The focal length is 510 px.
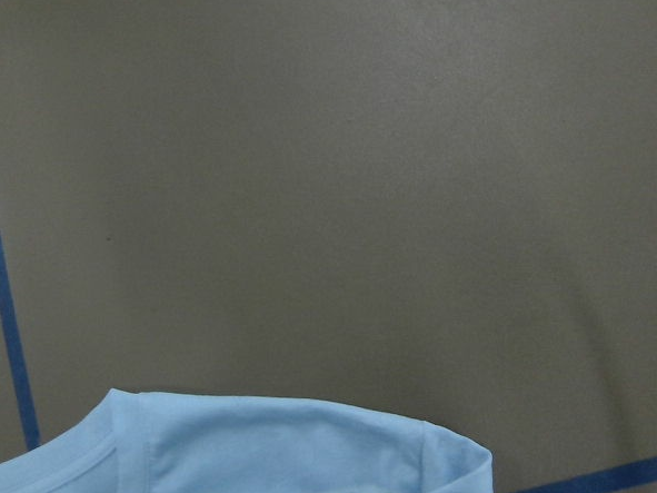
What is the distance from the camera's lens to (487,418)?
0.241 metres

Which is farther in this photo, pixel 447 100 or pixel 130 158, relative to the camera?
pixel 130 158

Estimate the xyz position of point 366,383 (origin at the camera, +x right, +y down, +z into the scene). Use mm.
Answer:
(19, 68, 254)

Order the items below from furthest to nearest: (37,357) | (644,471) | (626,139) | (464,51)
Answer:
(37,357) → (464,51) → (626,139) → (644,471)

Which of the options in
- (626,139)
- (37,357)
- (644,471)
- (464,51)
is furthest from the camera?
(37,357)

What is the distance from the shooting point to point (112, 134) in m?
0.302

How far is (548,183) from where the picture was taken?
0.251m

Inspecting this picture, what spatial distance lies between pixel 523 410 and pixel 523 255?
0.237ft

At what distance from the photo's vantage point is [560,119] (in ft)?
0.835

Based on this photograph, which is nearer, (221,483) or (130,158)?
(221,483)

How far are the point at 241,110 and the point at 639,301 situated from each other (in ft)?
0.729

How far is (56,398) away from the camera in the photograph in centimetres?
28.4

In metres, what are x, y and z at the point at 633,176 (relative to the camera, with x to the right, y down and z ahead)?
(0.143, -0.033, 0.244)

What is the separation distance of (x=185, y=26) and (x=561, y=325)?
263 mm

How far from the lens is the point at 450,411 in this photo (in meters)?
0.245

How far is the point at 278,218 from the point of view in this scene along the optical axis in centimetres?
27.5

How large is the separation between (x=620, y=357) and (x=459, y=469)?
0.089m

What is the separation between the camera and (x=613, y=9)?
25.7 cm

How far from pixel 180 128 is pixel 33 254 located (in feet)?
0.377

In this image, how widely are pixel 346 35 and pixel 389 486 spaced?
0.234m

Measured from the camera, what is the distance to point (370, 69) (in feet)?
0.909

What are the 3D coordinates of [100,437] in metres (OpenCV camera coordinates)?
(-0.123, 0.103, 0.274)

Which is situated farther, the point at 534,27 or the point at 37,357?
the point at 37,357
